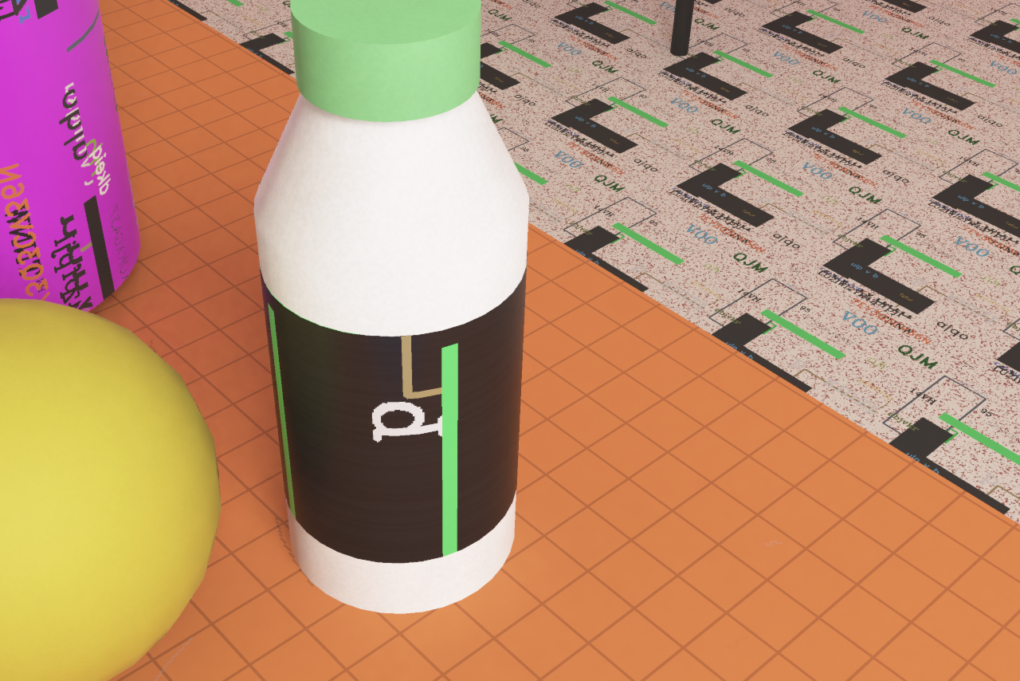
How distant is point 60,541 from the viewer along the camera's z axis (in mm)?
203

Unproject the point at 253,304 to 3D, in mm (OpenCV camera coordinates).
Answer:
(-67, -9, 339)

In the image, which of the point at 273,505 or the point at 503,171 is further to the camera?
the point at 273,505

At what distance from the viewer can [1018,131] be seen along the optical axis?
1.872m

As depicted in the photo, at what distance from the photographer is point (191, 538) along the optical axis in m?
0.225

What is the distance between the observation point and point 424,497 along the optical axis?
24.1 cm

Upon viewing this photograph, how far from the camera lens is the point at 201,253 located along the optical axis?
1.167ft

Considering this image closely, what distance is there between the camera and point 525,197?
22.6 centimetres

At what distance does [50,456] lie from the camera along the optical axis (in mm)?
204

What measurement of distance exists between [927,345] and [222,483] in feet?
4.274

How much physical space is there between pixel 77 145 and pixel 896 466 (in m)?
0.203

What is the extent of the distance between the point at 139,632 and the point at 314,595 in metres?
0.049

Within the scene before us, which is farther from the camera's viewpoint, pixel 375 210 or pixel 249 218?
pixel 249 218

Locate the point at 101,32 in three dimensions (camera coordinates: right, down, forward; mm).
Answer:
(-97, -73, 308)

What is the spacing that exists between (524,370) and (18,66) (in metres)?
0.134

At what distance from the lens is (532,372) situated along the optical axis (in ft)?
1.050

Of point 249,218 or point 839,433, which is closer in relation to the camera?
point 839,433
